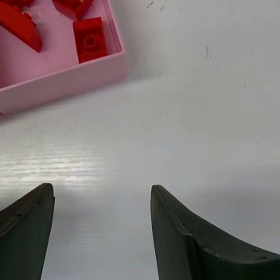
How far left or right should I steer the arm to line up with the wider pink tray seen at (49, 91)? -> 6.1 centimeters to the left
How far ahead of the fingertips is the wider pink tray seen at (49, 91), measured along the gripper's pointing direction? -> roughly 17.4 centimeters
